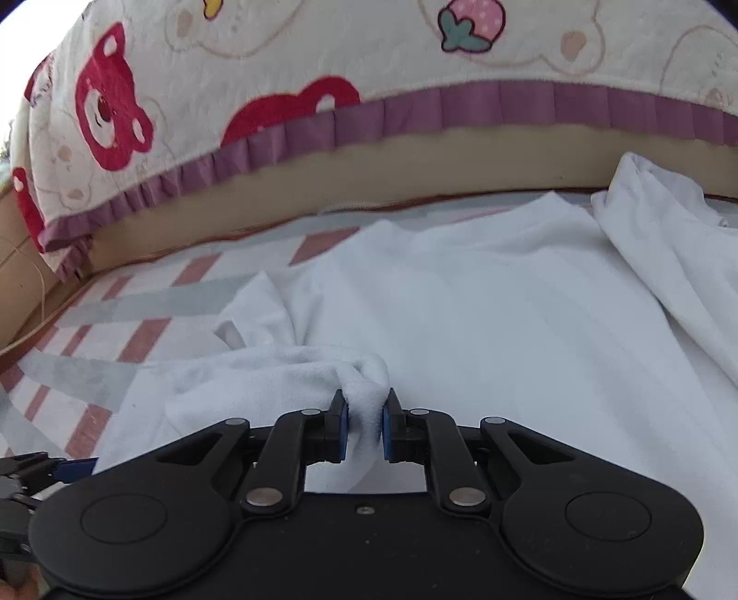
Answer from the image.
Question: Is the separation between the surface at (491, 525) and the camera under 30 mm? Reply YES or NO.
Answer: NO

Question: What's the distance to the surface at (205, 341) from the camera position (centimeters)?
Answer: 29.7 cm

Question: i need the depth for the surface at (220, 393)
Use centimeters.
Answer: 16.2 cm

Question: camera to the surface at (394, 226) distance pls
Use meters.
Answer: 0.309 m

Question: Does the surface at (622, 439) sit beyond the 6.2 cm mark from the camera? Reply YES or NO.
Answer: YES

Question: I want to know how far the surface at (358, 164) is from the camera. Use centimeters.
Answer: 35.8 cm

